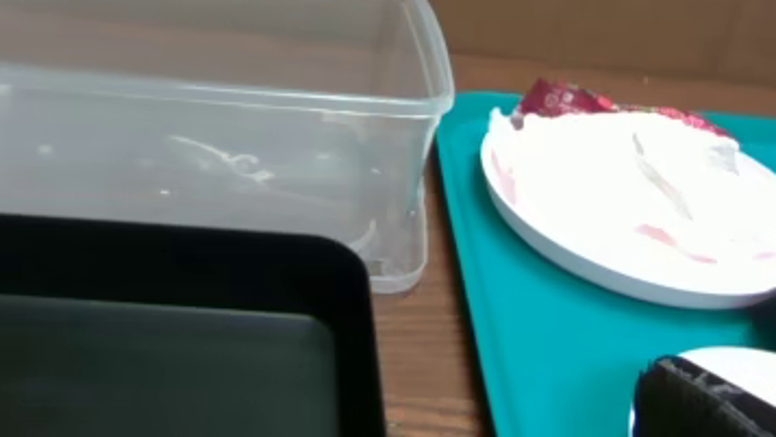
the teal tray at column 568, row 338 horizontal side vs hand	Right.
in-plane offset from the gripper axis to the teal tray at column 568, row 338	126 millimetres to the right and 159 millimetres down.
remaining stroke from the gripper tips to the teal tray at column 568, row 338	185 millimetres.
